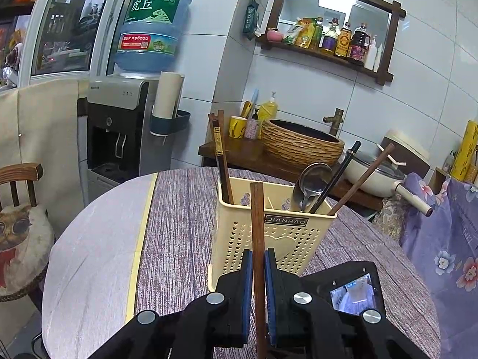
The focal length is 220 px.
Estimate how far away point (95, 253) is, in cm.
27.9
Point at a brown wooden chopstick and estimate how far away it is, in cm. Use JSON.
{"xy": [390, 147], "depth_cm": 23.1}
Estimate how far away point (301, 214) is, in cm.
24.2
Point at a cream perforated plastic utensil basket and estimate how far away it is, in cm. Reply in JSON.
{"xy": [295, 234], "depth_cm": 25.9}
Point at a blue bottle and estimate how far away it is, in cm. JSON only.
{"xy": [152, 27], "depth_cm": 55.2}
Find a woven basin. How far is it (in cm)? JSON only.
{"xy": [301, 145], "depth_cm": 81.7}
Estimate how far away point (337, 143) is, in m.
0.849
